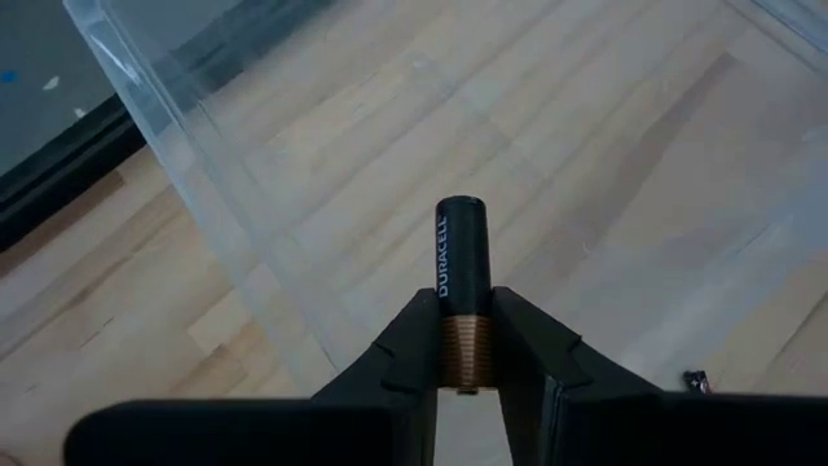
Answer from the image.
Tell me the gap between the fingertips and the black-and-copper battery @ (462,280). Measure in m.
roughly 0.012 m
